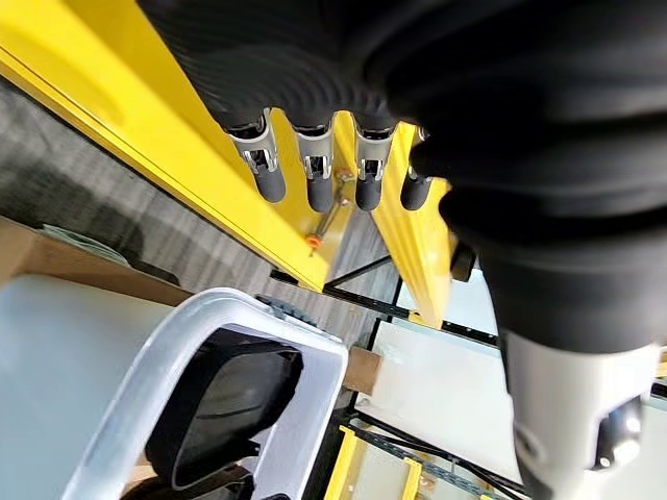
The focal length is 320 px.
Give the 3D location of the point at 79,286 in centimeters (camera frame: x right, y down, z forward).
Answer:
(-25.0, 1.7, 31.2)

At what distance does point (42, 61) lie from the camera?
308 millimetres

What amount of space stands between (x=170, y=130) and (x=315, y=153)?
15.37 inches

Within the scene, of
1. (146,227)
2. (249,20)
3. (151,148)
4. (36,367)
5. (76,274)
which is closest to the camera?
(249,20)

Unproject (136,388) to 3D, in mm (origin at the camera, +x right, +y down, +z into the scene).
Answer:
(-120, 70, 192)

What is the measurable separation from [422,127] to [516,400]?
0.200ft

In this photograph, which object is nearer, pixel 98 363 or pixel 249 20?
pixel 249 20

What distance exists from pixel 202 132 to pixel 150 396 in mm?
418

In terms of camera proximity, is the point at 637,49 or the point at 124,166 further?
the point at 124,166

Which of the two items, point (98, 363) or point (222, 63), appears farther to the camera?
point (98, 363)

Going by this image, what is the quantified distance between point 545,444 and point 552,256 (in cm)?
4.3

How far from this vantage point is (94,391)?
22.5 centimetres

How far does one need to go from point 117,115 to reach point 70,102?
4.8 centimetres

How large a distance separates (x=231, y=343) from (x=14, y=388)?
0.168 metres

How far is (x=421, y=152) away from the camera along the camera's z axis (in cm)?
6.6

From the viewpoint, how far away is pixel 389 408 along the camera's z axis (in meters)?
1.787

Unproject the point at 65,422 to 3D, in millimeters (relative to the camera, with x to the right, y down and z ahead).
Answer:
(-191, 106, 225)

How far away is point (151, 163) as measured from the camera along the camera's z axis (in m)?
0.427

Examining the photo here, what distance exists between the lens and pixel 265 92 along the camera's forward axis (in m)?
0.087

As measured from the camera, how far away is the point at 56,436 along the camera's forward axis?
0.223 meters

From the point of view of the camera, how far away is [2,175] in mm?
429

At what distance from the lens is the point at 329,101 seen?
0.087 meters

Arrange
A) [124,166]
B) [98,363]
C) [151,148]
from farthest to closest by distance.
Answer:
[124,166] → [151,148] → [98,363]
